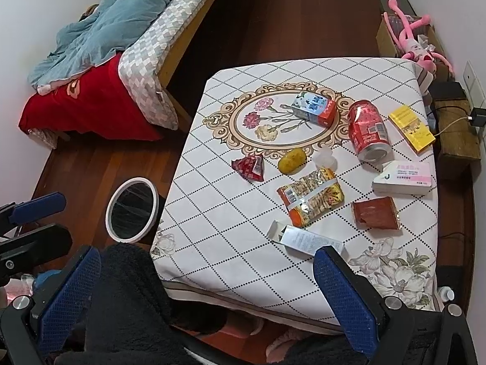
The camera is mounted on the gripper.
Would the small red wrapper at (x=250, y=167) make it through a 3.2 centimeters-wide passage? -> No.
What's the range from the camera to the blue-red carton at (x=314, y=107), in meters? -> 0.459 meters.
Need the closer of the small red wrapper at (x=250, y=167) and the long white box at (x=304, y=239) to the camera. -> The long white box.
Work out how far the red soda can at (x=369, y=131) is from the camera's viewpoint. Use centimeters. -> 36.1 centimeters.
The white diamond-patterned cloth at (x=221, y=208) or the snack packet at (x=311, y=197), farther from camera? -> The white diamond-patterned cloth.
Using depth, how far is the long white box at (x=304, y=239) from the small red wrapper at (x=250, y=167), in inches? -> 7.5 inches.
